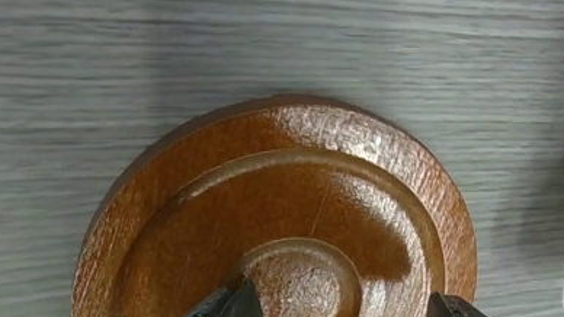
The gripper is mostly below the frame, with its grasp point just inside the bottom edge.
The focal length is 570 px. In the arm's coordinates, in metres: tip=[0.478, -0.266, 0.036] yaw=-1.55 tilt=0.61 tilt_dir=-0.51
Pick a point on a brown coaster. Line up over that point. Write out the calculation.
Brown coaster: pixel (300, 195)
Spot straight below the gripper: (331, 296)
Gap right in the picture ≈ -0.008 m
Gap up in the picture ≈ 0.029 m
Picture right, in the arm's axes = (cos(yaw), sin(yaw)) = (cos(-1.55), sin(-1.55)) = (0.021, -1.000)
Picture up, in the arm's axes = (-sin(yaw), cos(yaw)) = (1.000, 0.021)
Move = gap right × picture right + gap up × picture up = -0.008 × (0.021, -1.000) + 0.029 × (1.000, 0.021) = (0.029, 0.009) m
Goal = tip + move = (0.478, -0.266) + (0.029, 0.009) = (0.507, -0.257) m
Length of the move = √(0.029² + 0.009²) = 0.030 m
Lined up already (within 0.02 m)? 0.030 ≥ 0.02, so no
